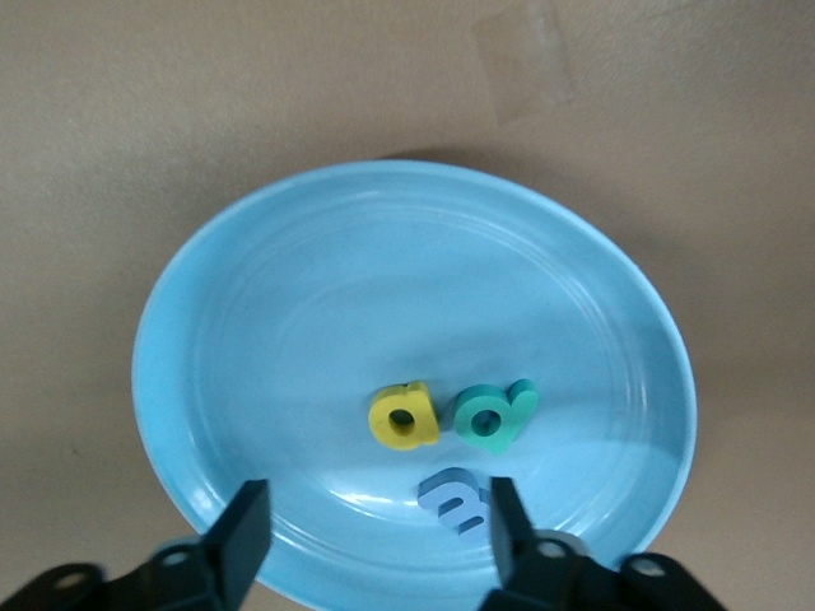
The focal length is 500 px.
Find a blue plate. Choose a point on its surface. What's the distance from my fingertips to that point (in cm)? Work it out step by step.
Where the fingertips would meet: at (380, 497), depth ≈ 16.4 cm
Blue plate: at (349, 280), depth ≈ 17.2 cm
Forward = object depth - fingertip depth = 17.2 - 16.4 = 0.8 cm
Right of the fingertips ≈ -1.1 cm
Down from the fingertips ≈ -7.3 cm
Distance = sqrt(forward^2 + right^2 + down^2) = sqrt(0.8^2 + (-1.1)^2 + (-7.3)^2) = 7.4 cm
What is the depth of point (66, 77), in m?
0.161
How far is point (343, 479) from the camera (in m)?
0.210
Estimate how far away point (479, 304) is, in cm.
17.1
